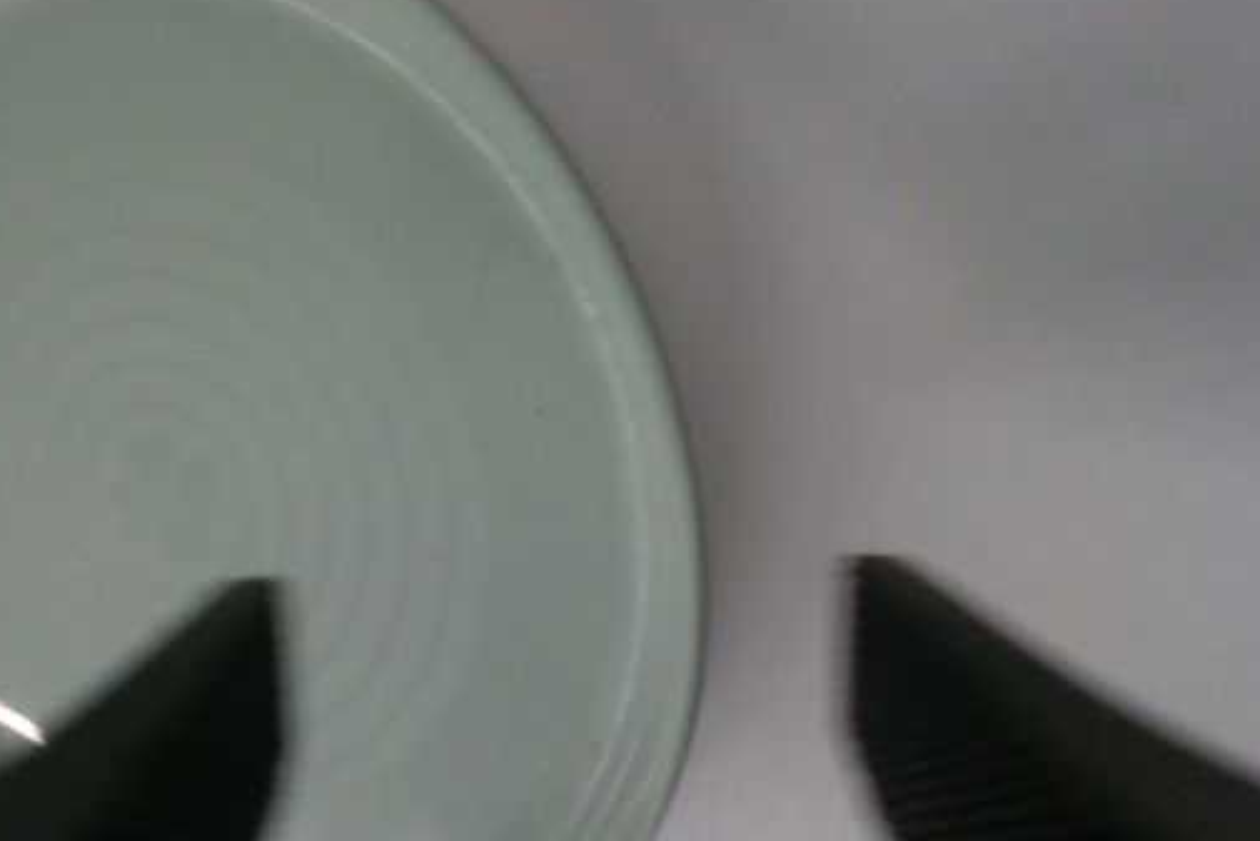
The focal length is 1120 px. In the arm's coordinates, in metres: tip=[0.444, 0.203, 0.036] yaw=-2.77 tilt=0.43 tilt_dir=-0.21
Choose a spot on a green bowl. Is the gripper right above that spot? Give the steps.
Green bowl: pixel (205, 418)
Spot straight below the gripper: (676, 595)
Gap right in the image ~ -0.077 m
Gap up in the image ~ 0.022 m
Image right, in the arm's axes = (cos(yaw), sin(yaw)) = (cos(-2.77), sin(-2.77)) = (-0.932, -0.363)
Image up, in the arm's axes = (-sin(yaw), cos(yaw)) = (0.363, -0.932)
Move = gap right * image right + gap up * image up = -0.077 * (-0.932, -0.363) + 0.022 * (0.363, -0.932) = (0.080, 0.007) m
Goal = tip + move = (0.444, 0.203) + (0.080, 0.007) = (0.524, 0.210) m
Distance to move = sqrt(0.080**2 + 0.007**2) = 0.080 m
Lined up (within 0.02 m)? 0.080 >= 0.02, so no
